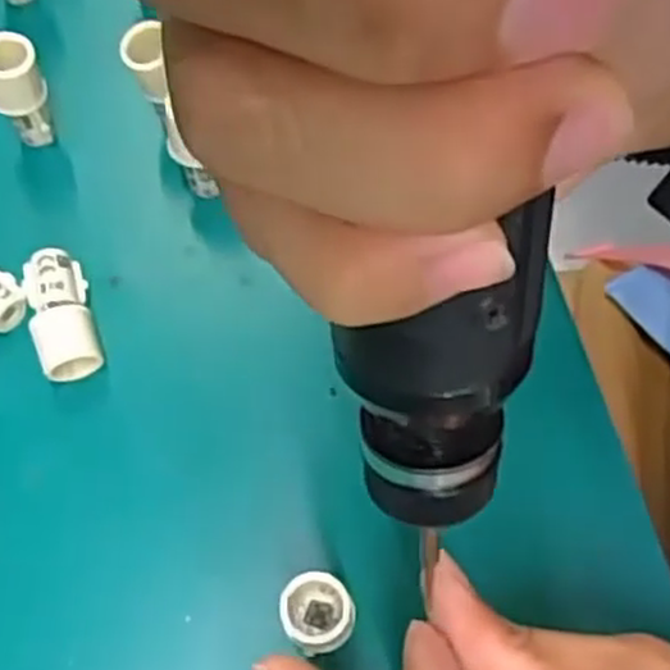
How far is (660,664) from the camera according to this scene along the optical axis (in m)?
0.205

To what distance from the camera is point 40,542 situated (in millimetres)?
304

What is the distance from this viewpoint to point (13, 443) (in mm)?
312

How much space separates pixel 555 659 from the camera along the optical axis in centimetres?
20.7

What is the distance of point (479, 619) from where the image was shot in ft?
0.688

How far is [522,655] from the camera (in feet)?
0.672
